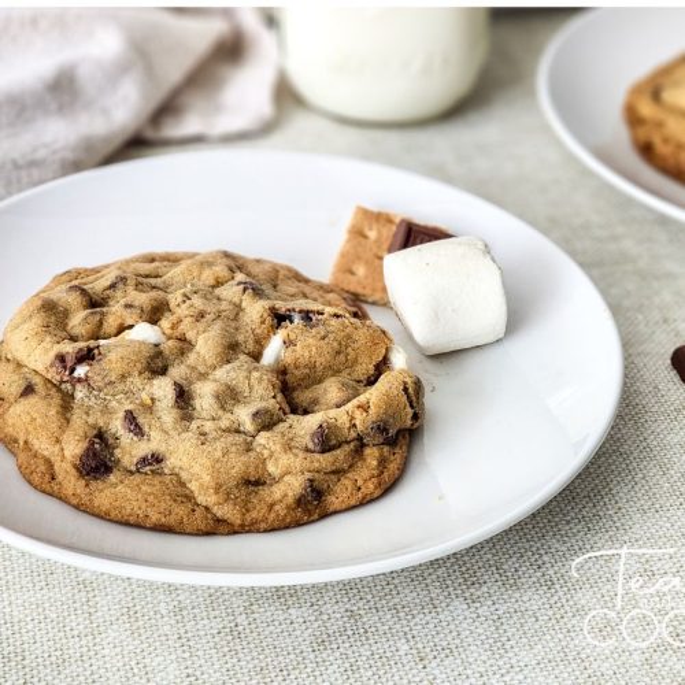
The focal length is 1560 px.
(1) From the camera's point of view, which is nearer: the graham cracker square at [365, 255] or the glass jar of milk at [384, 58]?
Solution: graham cracker square
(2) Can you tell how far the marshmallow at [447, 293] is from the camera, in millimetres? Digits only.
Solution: 421
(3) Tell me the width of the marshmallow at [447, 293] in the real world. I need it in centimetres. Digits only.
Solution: 3.3
